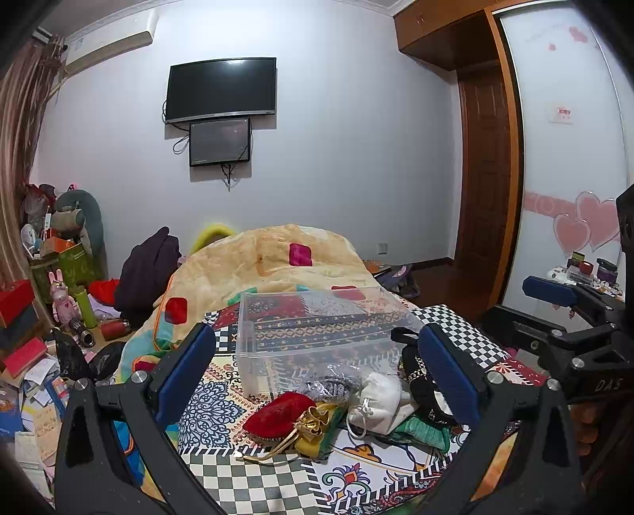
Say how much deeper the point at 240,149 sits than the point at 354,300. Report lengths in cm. Approximately 92.5 cm.
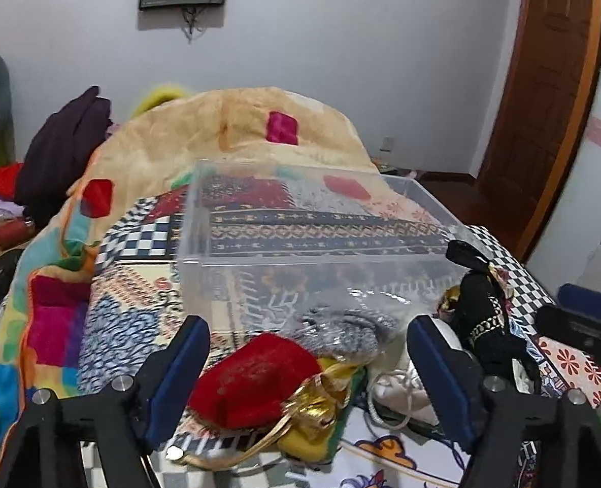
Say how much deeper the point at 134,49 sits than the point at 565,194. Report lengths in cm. Approximately 15.7 cm.
